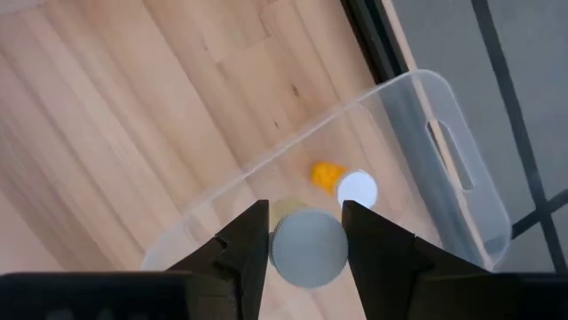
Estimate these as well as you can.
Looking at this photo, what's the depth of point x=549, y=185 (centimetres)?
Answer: 141.0 centimetres
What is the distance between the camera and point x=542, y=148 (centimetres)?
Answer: 138.0 centimetres
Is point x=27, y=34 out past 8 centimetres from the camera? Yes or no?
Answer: yes
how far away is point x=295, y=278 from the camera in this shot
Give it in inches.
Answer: 3.3 inches
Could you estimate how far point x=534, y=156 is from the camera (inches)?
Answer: 53.6 inches
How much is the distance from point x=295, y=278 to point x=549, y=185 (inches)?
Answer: 74.0 inches
